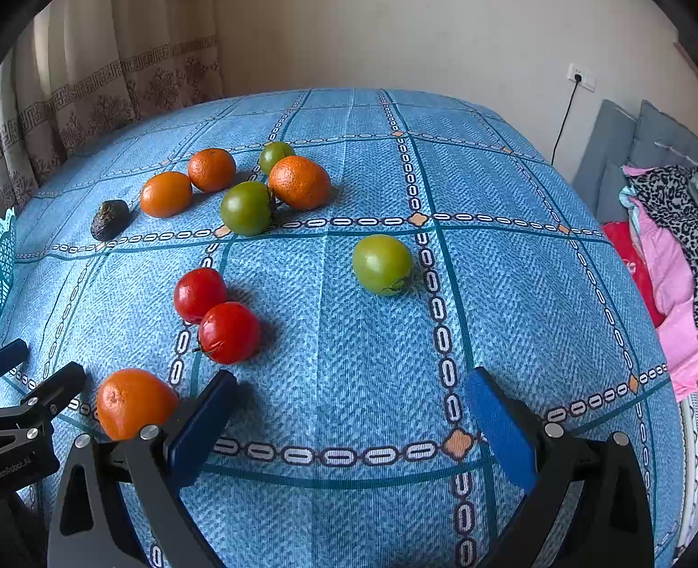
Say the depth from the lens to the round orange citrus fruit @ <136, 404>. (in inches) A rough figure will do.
It's about 3 in away.
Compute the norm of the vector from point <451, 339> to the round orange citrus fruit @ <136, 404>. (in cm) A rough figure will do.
Close to 14 cm.
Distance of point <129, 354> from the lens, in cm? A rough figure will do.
It's 11 cm away.
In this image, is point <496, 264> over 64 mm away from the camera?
Yes.
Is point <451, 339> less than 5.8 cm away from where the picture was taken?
No.
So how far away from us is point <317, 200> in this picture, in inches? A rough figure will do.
Roughly 6 in.
